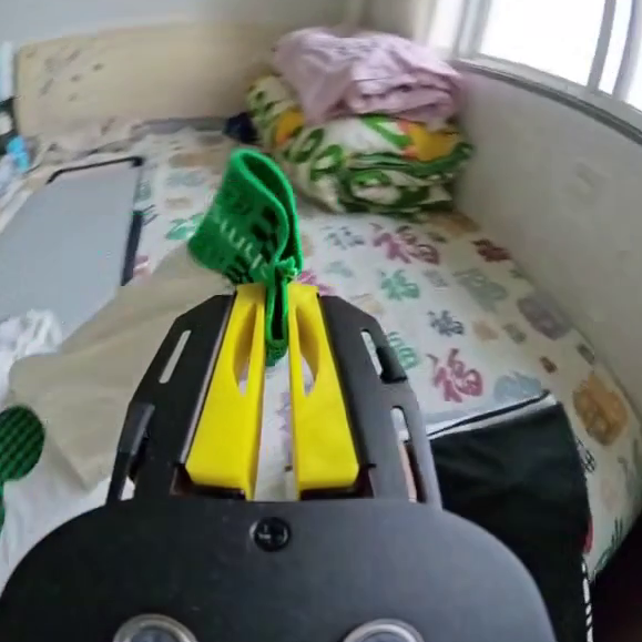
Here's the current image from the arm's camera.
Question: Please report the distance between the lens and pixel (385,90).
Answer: 111.9cm

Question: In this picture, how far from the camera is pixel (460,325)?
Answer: 97.3cm

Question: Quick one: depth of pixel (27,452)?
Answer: 41.5cm

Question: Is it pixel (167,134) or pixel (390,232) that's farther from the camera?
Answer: pixel (167,134)

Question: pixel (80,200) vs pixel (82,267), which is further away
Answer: pixel (80,200)

